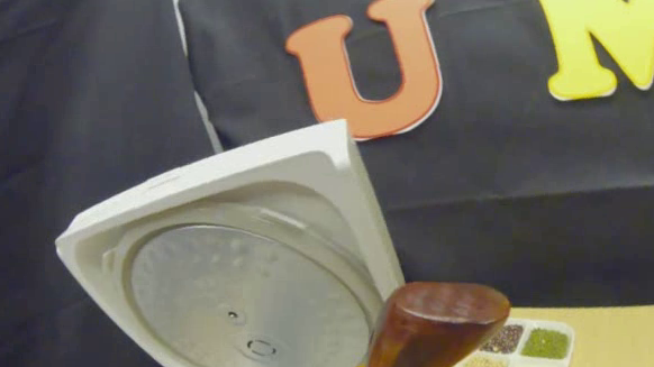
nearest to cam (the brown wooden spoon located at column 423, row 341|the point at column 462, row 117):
brown wooden spoon located at column 423, row 341
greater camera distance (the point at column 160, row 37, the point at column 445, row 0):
point at column 160, row 37
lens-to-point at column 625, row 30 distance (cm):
38.2
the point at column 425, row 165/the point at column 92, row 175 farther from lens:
point at column 92, row 175
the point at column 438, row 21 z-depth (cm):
55.8
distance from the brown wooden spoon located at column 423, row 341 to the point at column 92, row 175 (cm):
98.5
